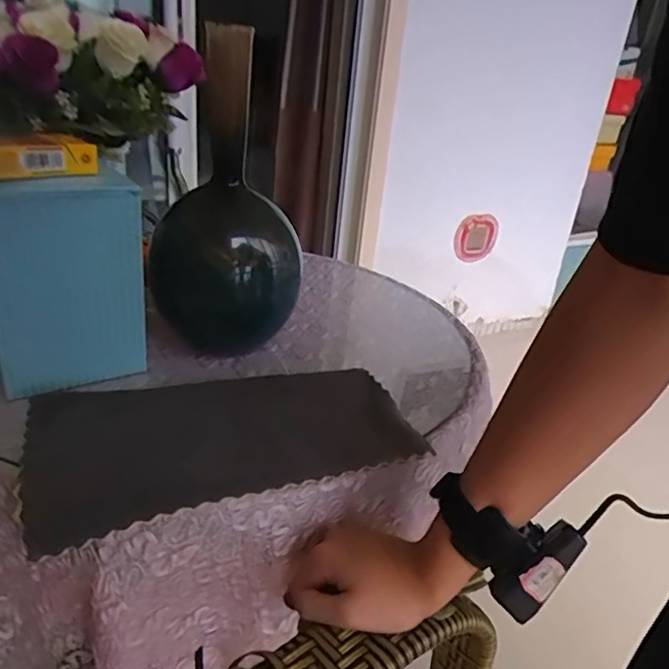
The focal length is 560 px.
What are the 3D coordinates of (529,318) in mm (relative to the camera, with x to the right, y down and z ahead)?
(782, -61, 2263)

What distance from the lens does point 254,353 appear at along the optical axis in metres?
0.589

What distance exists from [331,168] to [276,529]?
1517mm

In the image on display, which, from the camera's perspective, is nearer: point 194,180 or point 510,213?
point 194,180

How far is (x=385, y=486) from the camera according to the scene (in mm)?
444

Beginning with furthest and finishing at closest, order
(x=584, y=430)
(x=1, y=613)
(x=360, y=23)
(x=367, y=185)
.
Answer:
1. (x=367, y=185)
2. (x=360, y=23)
3. (x=1, y=613)
4. (x=584, y=430)

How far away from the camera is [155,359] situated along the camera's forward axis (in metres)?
0.556

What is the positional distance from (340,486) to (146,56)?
0.503 metres

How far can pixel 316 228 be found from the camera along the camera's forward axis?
6.175ft

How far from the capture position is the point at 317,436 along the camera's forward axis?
0.471 meters

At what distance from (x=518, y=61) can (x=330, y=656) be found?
6.013 ft

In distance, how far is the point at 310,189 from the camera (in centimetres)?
188.9

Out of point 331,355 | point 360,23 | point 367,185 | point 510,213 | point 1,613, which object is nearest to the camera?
point 1,613

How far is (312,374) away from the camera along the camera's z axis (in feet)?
1.792

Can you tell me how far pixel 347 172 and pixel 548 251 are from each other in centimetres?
92.5

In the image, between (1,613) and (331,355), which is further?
(331,355)

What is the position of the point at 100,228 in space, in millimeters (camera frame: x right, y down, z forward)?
(-194, -87, 467)

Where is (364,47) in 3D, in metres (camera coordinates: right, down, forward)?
(0.079, -0.763, 1.528)

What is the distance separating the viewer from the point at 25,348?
51.7 centimetres

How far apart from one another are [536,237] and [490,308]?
0.310 metres

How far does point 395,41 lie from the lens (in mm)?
1509

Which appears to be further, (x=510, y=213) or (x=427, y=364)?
(x=510, y=213)

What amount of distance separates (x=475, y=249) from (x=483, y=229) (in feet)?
0.239
